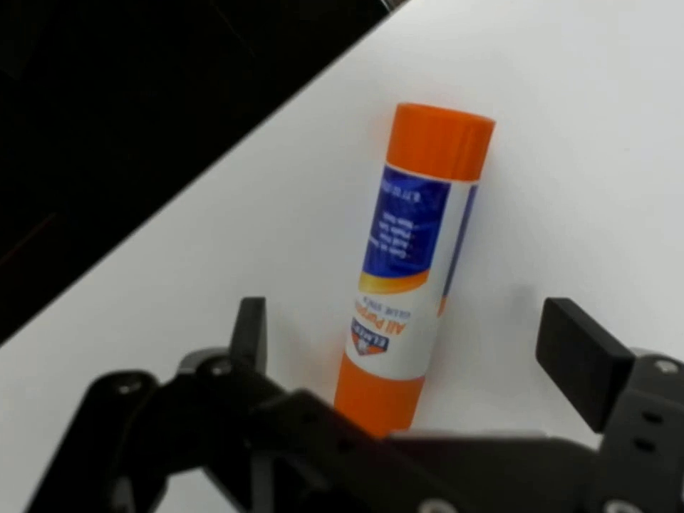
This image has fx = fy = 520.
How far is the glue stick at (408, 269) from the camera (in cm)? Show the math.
Physical span ≈ 2.4 cm
Opposite edges: (364, 257), (450, 281)
Apparent span = √((450 − 364)² + (281 − 257)²) = 89 px
Distance = focal length × physical span ÷ apparent span = 520 × 2.4 ÷ 89 = 14.0 cm
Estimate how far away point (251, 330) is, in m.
0.13
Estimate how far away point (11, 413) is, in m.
0.19
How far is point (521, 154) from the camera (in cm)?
15.3
